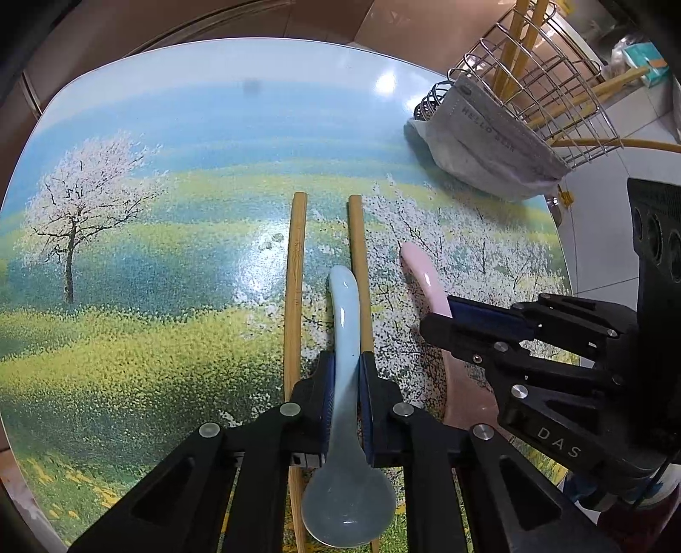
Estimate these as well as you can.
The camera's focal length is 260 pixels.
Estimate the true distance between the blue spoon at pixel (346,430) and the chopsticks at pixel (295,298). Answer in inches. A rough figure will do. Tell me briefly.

roughly 3 in

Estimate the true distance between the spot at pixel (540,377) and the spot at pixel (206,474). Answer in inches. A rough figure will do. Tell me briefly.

roughly 5 in

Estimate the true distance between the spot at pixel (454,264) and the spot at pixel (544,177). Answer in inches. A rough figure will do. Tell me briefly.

roughly 4 in

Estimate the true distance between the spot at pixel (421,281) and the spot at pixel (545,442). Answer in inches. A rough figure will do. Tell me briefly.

roughly 4 in

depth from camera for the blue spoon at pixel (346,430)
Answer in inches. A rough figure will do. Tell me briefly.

Looks like 4 in.

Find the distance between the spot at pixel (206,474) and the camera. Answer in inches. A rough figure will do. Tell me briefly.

The spot at pixel (206,474) sits about 2 in away.

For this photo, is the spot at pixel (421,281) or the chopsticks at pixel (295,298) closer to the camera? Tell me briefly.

Pretty sure it's the chopsticks at pixel (295,298).

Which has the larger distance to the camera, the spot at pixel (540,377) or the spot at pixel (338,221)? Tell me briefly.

The spot at pixel (338,221) is deeper.

